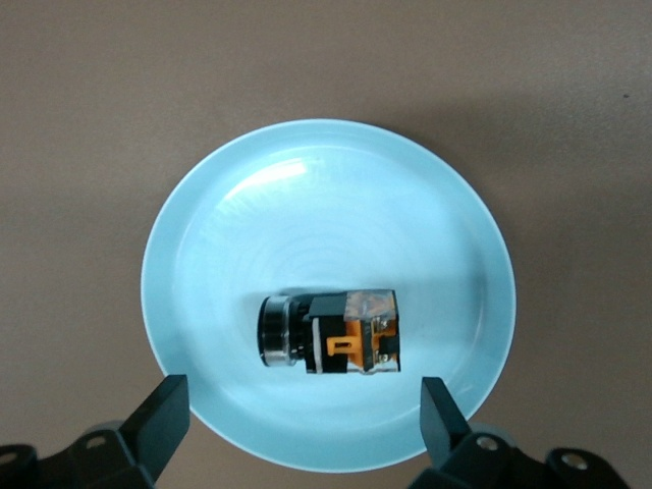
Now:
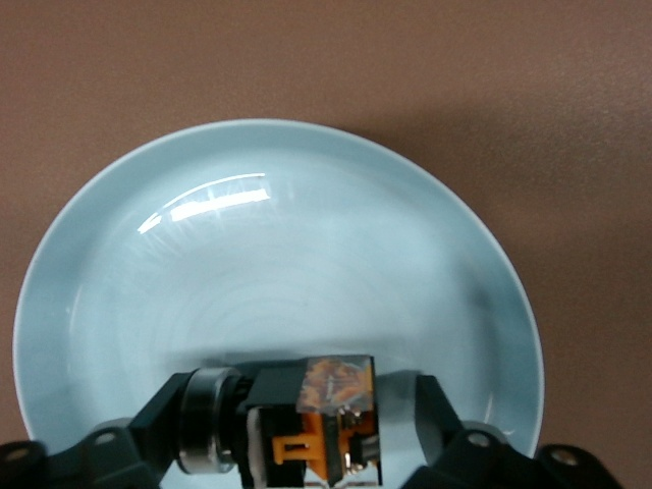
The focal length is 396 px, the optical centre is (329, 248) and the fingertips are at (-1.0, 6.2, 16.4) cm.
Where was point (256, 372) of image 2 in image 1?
[311, 299]
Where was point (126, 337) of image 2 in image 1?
[214, 274]
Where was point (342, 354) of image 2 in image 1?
[372, 288]
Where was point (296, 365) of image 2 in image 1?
[340, 295]
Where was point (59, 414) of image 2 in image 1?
[166, 328]
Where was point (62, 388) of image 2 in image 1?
[168, 310]
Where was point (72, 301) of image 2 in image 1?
[177, 248]
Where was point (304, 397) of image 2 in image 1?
[348, 312]
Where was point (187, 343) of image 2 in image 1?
[260, 279]
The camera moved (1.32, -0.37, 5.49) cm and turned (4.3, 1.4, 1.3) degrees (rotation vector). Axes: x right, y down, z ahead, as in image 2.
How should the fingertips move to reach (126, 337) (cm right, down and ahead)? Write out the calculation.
In image 1: (214, 274)
Lens distortion: small
With the camera's turn undone = (214, 274) rotated by (-4.3, -1.4, -1.3) degrees = (203, 307)
Disparity in x = 203 - 126 = 77 px
Pixels from centre = 203 - 329 = -126 px
Depth = (focal length · move right - pixels from centre · move ahead) / disparity = (396 · 1.32 - (-126) · 5.49) / 77 = (522.72 - (-691.74)) / 77 = 1214.46 / 77 = 15.8 cm
Right of the camera = (x - centre x) · depth / focal length = (126 - 329) · 15.8 / 396 = -8.1 cm
Down from the camera = (y - centre y) · depth / focal length = (337 - 248) · 15.8 / 396 = 3.6 cm
From the fingertips = (right, down, depth) - fingertips = (-8.1, 3.6, 15.8) - (-1.0, 6.2, 16.4) = (-7.1, -2.6, -0.6) cm
Between the fingers? no
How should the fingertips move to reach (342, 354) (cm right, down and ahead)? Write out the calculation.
In image 1: (372, 288)
Lens distortion: small
With the camera's turn undone = (372, 288) rotated by (-4.3, -1.4, -1.3) degrees = (364, 317)
Disparity in y = 317 - 354 = -37 px
Pixels from centre = 317 - 248 = 69 px
Depth = (focal length · move down - pixels from centre · move ahead) / disparity = (396 · (-0.37) - 69 · 5.49) / (-37) = (-146.52 - 378.81) / (-37) = -525.33 / (-37) = 14.2 cm
Right of the camera = (x - centre x) · depth / focal length = (342 - 329) · 14.2 / 396 = 0.5 cm
Down from the camera = (y - centre y) · depth / focal length = (354 - 248) · 14.2 / 396 = 3.8 cm
From the fingertips = (right, down, depth) - fingertips = (0.5, 3.8, 14.2) - (-1.0, 6.2, 16.4) = (1.5, -2.4, -2.2) cm
Between the fingers? no
